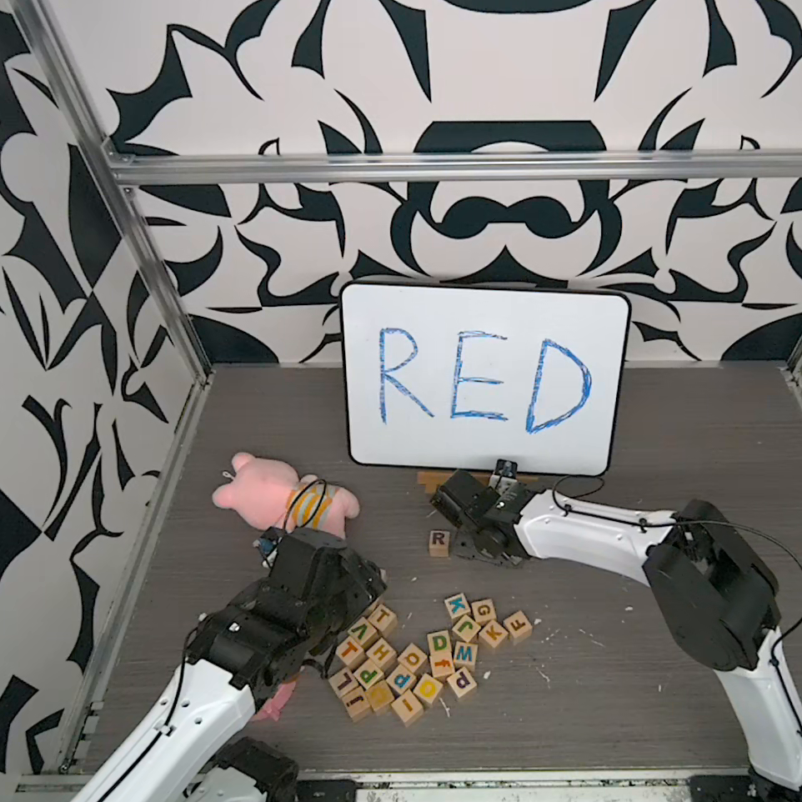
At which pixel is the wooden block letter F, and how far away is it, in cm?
(518, 624), 87.8 cm
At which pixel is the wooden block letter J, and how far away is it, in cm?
(465, 629), 87.7 cm
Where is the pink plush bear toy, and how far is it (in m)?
(262, 488), 0.957 m
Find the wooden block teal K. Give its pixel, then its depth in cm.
(457, 604), 89.8 cm
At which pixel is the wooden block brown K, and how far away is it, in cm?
(493, 633), 87.2 cm
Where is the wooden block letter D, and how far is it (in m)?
(440, 644), 0.862 m
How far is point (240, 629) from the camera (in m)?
0.56
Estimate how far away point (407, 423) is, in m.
0.98
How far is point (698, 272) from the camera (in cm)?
112.1
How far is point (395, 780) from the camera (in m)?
0.79
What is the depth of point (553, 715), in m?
0.83
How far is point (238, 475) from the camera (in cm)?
98.5
